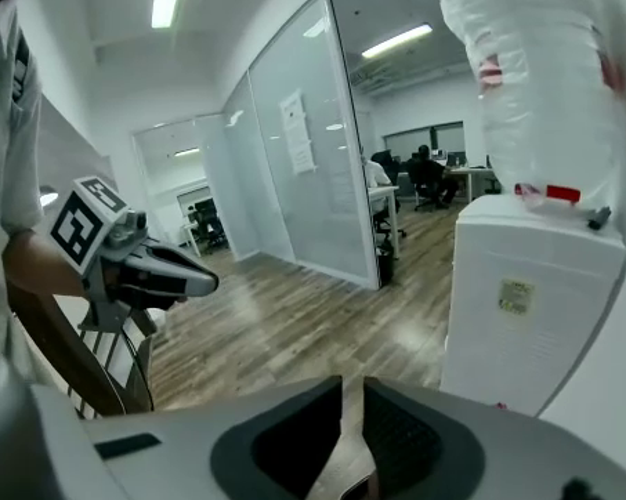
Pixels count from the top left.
What depth would a depth sensor at the camera report for pixel (249,249)?
Answer: 3.58m
What depth would a depth sensor at the camera report for pixel (408,369)?
Answer: 0.87m
What depth would a depth sensor at the camera report for pixel (440,170)?
Answer: 3.27m
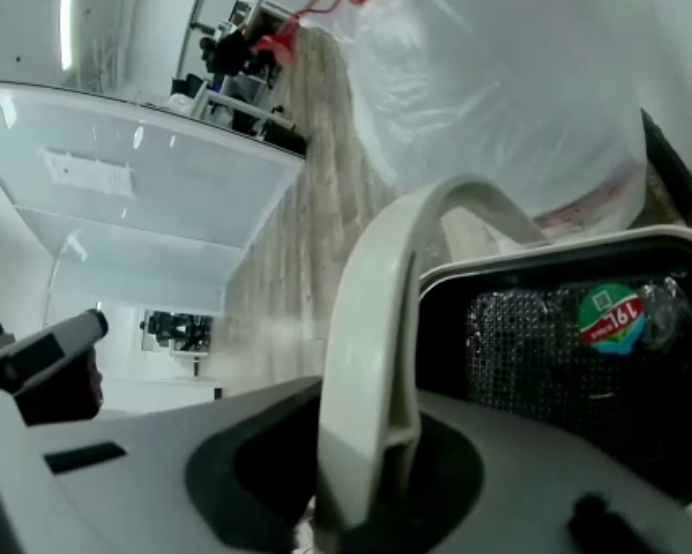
What depth would a depth sensor at the camera report for pixel (166,288)?
Answer: 2.78m
What depth would a depth sensor at the camera report for pixel (181,268)?
Answer: 2.64m
What depth would a depth sensor at the camera report for pixel (311,190)?
Answer: 1.25m
